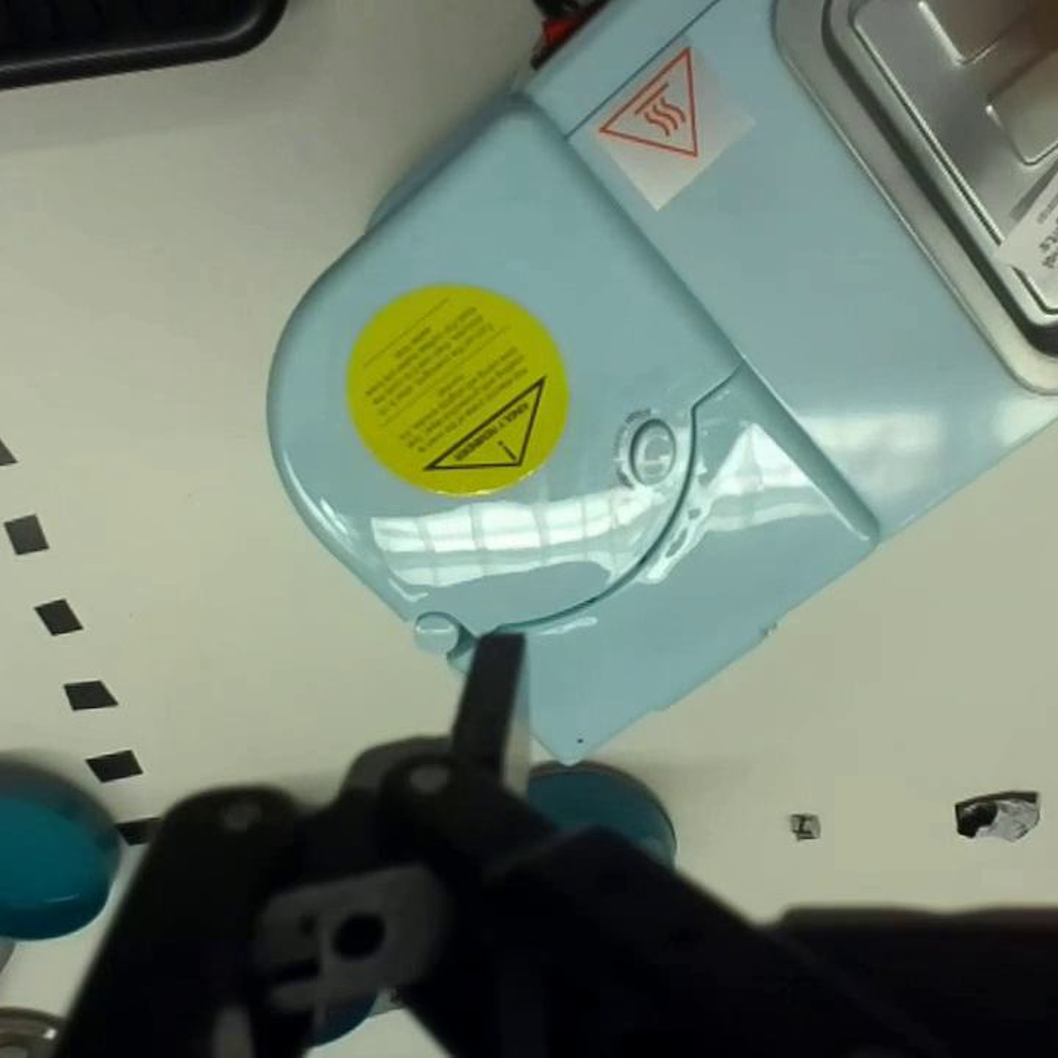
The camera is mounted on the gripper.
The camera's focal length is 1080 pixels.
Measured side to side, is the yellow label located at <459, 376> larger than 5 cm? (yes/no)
Yes.

